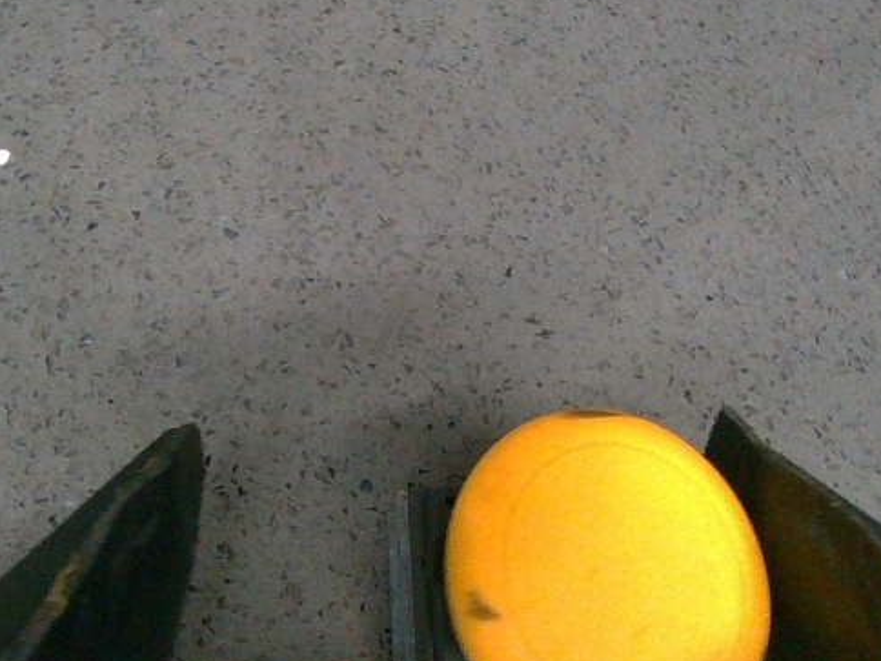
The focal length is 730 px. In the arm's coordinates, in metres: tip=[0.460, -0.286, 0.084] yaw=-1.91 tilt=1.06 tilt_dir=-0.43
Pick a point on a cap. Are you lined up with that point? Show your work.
Cap: at (605, 563)
Where the gripper would land if lowered vertically: (372, 524)
Gap right in the picture ~ 0.013 m
Gap up in the picture ~ -0.019 m
Picture right, in the arm's axes = (cos(yaw), sin(yaw)) = (cos(-1.91), sin(-1.91)) = (-0.333, -0.943)
Picture up, in the arm's axes = (-sin(yaw), cos(yaw)) = (0.943, -0.333)
Move = gap right * picture right + gap up * picture up = 0.013 * (-0.333, -0.943) + (-0.019) * (0.943, -0.333) = (-0.022, -0.006) m
Goal = tip + move = (0.460, -0.286) + (-0.022, -0.006) = (0.438, -0.292) m
Distance to move = sqrt((-0.022)**2 + (-0.006)**2) = 0.023 m
Lined up (within 0.02 m)? 0.023 >= 0.02, so no
